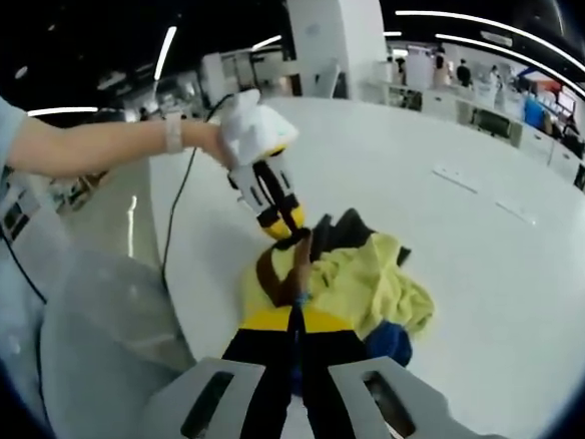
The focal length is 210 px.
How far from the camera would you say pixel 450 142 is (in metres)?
0.541

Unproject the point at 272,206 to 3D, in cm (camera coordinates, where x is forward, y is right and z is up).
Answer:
(27.6, -2.5, 1.6)

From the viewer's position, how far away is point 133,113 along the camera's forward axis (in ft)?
14.174

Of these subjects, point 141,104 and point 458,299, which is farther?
point 141,104

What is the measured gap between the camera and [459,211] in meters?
0.305

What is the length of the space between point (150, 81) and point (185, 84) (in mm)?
1311

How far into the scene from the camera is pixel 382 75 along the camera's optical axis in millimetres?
2006

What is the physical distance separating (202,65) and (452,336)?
25.850ft

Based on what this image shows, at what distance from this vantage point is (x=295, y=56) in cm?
273.4

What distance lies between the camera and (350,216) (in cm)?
29.8

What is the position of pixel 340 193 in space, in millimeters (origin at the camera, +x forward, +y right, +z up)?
(403, 92, 49)

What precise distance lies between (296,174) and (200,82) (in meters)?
7.362

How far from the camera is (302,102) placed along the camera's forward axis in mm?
1266

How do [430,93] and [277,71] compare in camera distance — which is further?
[277,71]

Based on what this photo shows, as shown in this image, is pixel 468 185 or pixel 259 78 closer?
pixel 468 185

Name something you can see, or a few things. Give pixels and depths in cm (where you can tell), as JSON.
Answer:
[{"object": "pale wristband", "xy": [173, 132], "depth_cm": 23.1}, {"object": "black cable", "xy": [170, 223]}]

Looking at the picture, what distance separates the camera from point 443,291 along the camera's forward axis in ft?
0.687

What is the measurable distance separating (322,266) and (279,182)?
122mm
